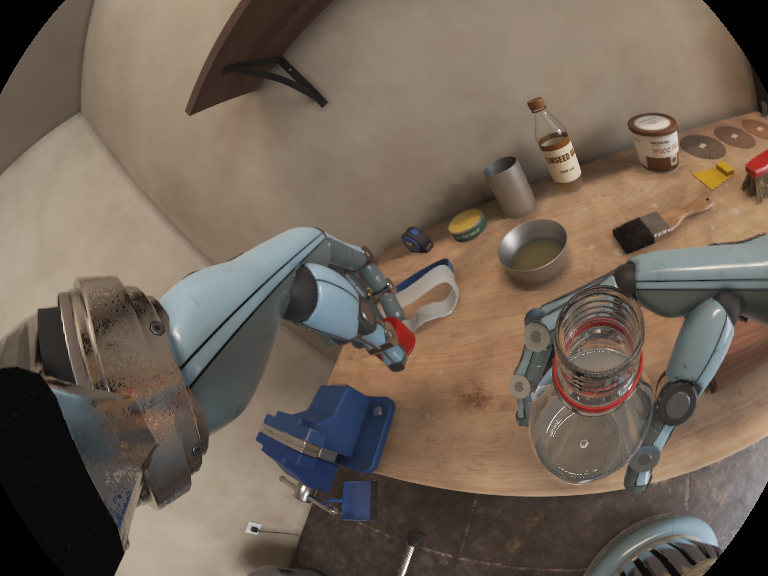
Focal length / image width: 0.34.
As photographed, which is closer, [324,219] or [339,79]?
[339,79]

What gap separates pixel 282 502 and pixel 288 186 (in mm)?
1699

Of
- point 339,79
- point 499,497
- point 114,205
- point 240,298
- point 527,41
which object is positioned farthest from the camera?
point 114,205

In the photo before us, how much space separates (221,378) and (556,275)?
409mm

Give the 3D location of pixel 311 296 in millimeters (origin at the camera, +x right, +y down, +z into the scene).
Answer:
(-30, 4, 105)

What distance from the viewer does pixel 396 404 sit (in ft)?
1.254

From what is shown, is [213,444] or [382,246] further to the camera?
[213,444]

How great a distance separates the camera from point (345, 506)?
109.3 centimetres

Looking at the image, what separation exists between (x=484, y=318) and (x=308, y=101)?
0.640 m

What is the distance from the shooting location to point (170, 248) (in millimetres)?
1077

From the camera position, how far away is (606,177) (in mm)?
361

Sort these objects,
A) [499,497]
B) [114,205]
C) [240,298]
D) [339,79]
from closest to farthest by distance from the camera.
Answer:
1. [240,298]
2. [339,79]
3. [499,497]
4. [114,205]

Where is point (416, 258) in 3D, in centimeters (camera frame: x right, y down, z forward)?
(8.2, -7.5, 65.0)

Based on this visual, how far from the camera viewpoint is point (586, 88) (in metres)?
0.307

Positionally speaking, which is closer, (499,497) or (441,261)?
(441,261)

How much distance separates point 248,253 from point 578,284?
391mm

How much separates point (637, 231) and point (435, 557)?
1.327 meters

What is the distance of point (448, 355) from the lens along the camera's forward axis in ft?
1.262

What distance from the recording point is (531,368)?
0.126 metres

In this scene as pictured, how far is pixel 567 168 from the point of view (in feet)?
1.234

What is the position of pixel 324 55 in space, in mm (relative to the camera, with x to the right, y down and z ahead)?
(-138, -538, 417)

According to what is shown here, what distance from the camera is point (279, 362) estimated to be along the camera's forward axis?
144.2 cm
